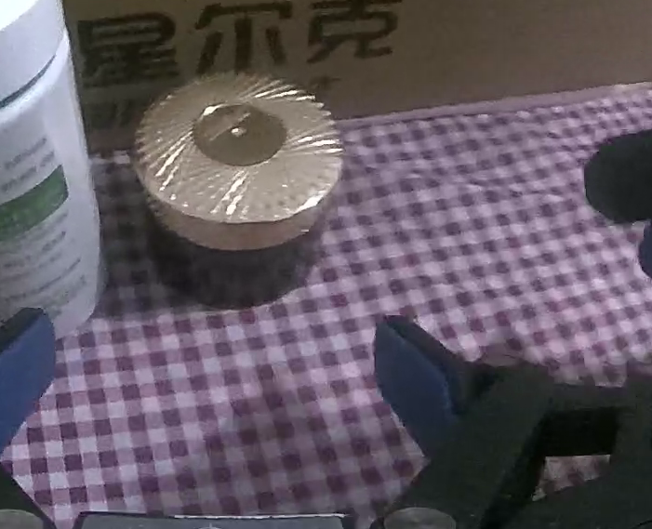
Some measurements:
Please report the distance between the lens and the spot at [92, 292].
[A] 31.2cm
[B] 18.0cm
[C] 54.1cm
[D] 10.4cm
[B]
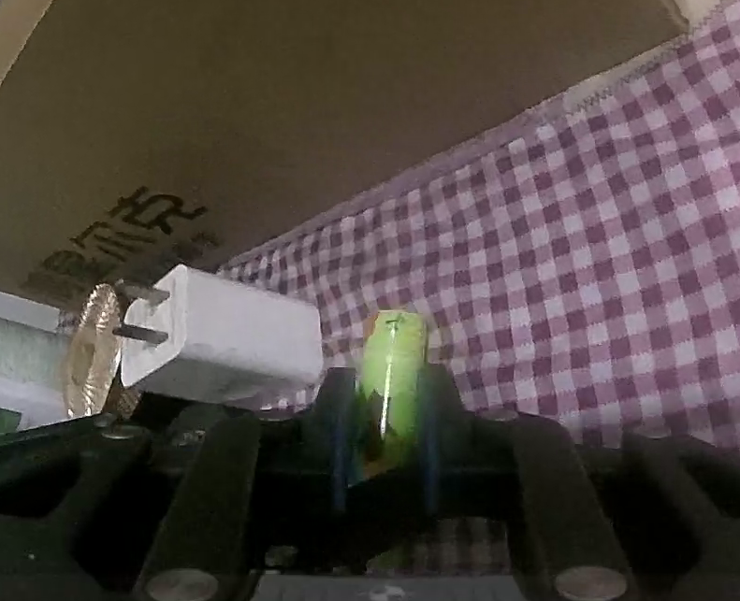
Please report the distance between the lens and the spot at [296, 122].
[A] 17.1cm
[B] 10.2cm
[A]
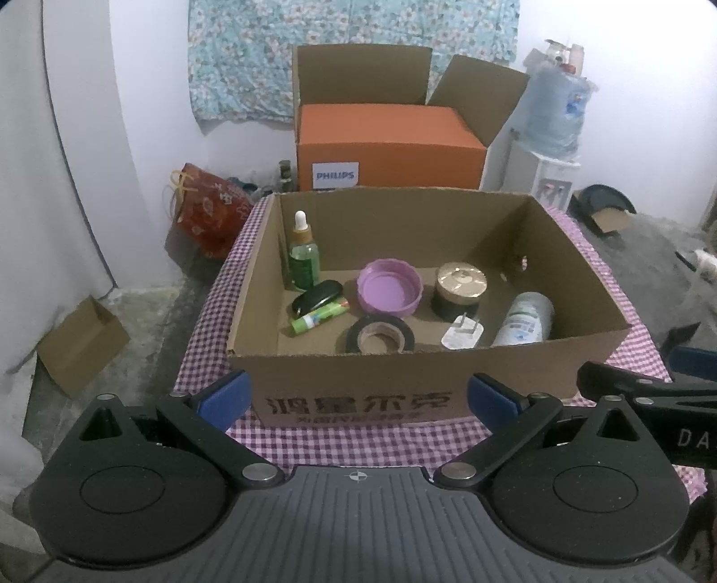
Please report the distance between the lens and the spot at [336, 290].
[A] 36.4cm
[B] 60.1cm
[A]
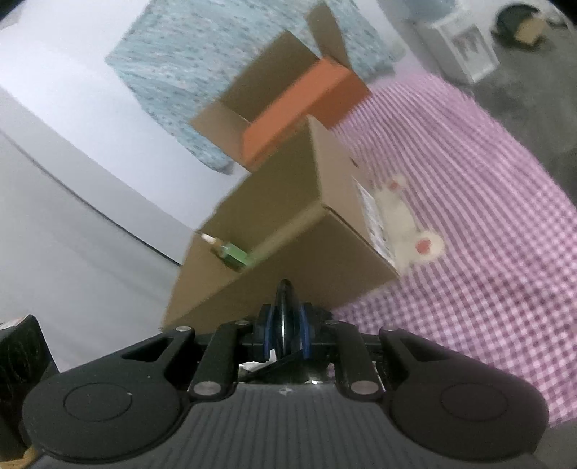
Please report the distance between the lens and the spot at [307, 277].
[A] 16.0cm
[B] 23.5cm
[B]
